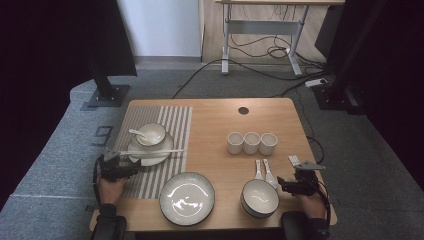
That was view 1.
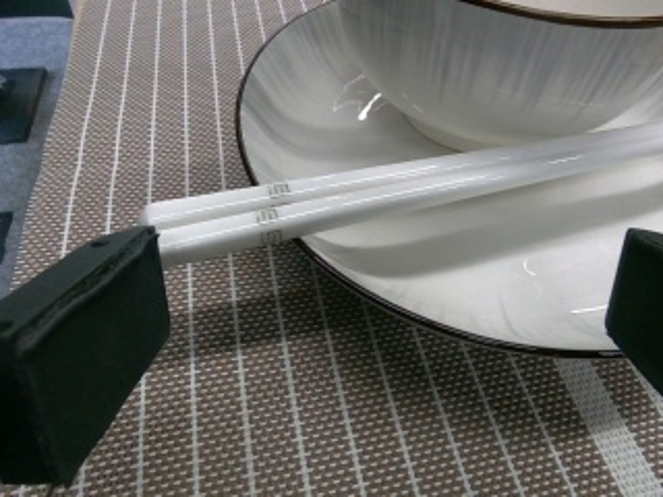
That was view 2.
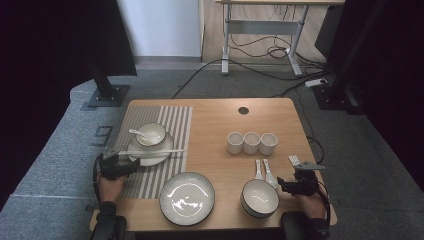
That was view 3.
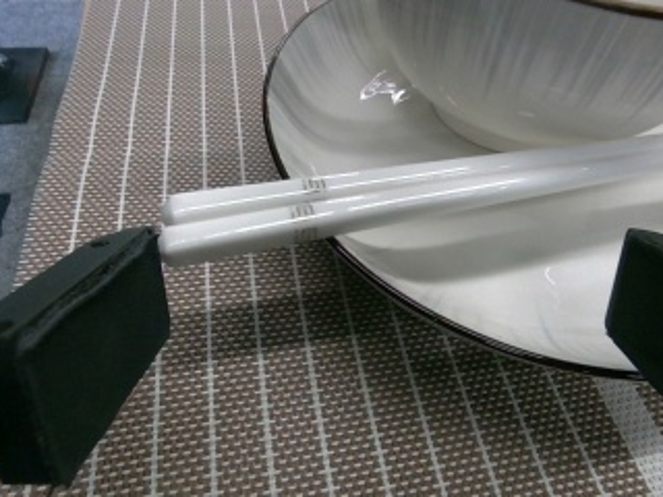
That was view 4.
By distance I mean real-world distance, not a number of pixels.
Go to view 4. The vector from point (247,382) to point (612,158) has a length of 113 mm.
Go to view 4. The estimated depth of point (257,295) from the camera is 129 mm.
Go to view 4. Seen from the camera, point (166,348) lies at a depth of 118 mm.
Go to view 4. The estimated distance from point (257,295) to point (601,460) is 99 mm.
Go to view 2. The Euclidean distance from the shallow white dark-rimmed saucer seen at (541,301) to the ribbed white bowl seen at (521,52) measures 69 mm.
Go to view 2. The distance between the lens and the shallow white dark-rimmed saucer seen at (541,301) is 129 mm.
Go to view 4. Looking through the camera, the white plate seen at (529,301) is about 122 mm away.
